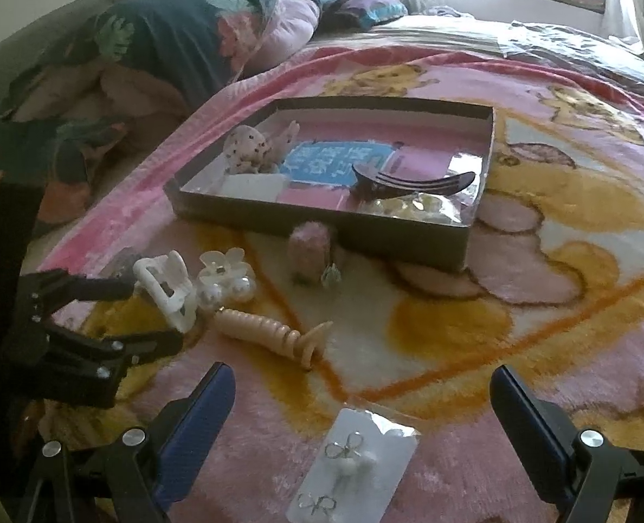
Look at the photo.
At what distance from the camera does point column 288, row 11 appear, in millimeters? 815 mm
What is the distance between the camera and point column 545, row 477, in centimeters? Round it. 6 cm
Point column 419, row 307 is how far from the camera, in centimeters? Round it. 20 cm
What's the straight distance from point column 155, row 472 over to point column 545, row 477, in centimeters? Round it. 10 cm
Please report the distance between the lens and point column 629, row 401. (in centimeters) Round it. 12 cm
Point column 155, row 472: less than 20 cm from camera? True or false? true
